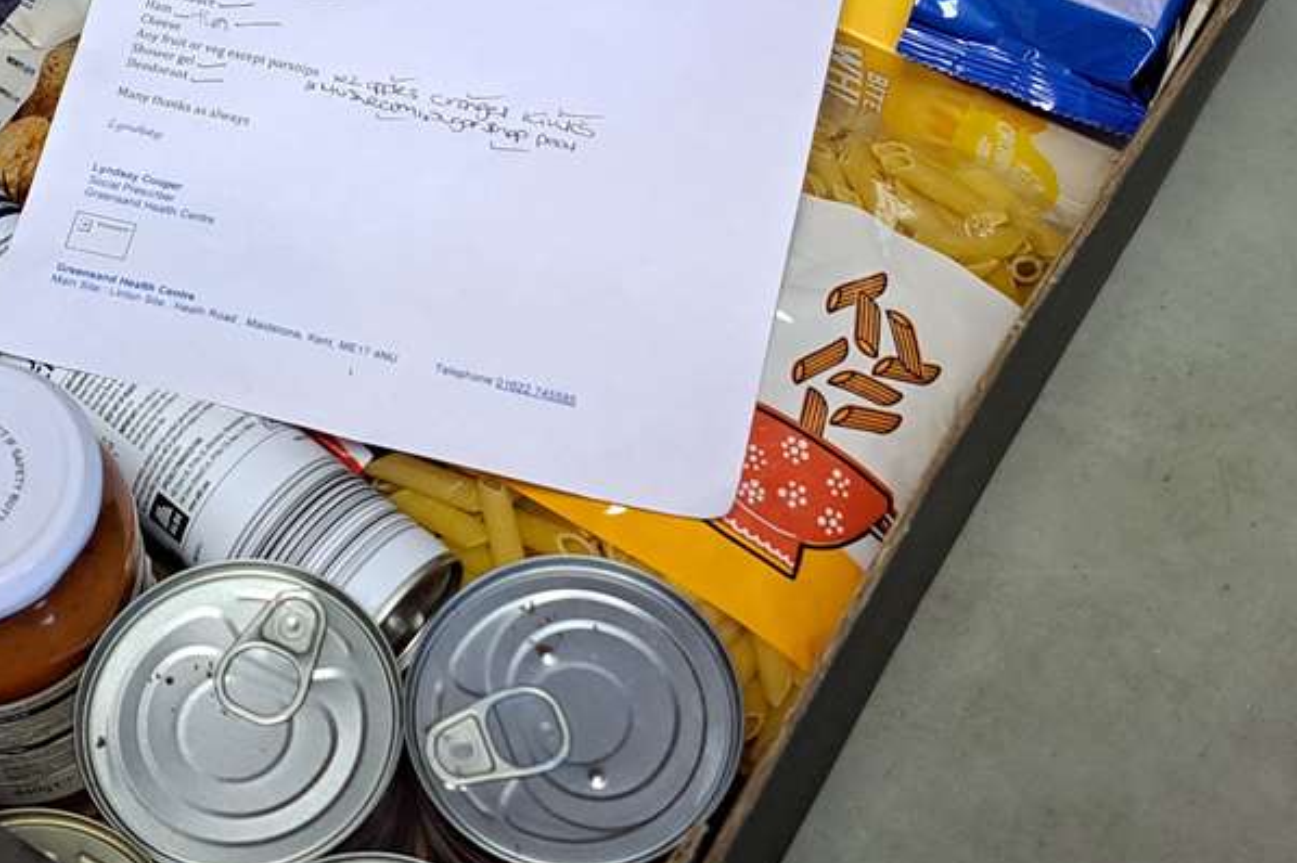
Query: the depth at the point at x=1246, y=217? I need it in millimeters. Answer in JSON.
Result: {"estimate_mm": 721}
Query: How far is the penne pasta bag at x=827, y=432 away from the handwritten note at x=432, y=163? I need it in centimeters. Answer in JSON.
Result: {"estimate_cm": 13.4}
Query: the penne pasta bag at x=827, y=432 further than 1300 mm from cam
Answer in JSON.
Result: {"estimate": false}
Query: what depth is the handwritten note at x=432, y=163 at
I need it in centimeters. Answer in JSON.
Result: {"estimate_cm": 75.2}
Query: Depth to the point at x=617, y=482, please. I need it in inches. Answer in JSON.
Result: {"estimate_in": 27.4}
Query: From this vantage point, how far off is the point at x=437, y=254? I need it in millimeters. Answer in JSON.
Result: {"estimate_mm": 737}
